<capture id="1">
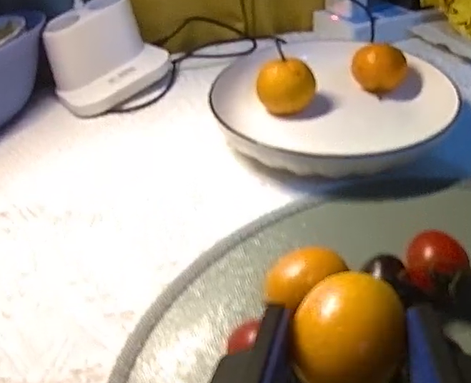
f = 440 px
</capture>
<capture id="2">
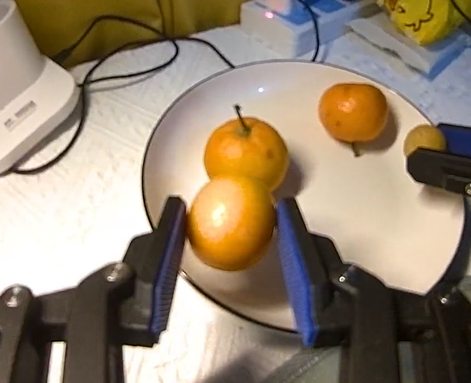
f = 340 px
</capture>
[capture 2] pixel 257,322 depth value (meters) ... 0.124
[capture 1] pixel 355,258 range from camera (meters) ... 0.208
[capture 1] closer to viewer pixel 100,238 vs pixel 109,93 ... pixel 100,238
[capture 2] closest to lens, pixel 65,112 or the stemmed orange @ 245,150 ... stemmed orange @ 245,150
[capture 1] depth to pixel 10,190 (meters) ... 0.291
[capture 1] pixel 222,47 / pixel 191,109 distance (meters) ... 0.132
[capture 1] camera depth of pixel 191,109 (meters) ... 0.348
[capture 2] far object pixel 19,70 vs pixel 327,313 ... pixel 19,70
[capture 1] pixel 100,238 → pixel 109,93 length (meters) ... 0.160
